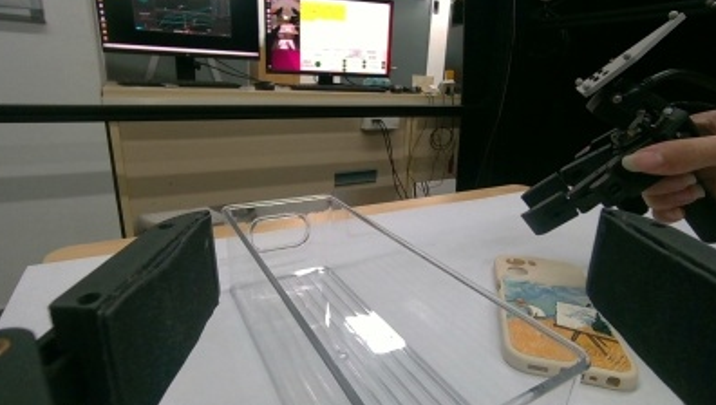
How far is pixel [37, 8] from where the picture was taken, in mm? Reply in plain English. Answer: The z-distance from the camera to pixel [37, 8] is 1050mm.
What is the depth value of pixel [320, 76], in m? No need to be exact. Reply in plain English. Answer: The distance between the lens and pixel [320, 76] is 1.95m.
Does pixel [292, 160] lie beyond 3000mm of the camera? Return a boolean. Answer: false
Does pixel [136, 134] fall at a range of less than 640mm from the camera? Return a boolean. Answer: false
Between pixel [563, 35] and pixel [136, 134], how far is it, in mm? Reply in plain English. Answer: From pixel [136, 134] to pixel [563, 35] it is 1574mm.
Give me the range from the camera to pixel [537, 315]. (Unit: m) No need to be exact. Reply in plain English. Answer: From the lens, pixel [537, 315] is about 0.29m away.
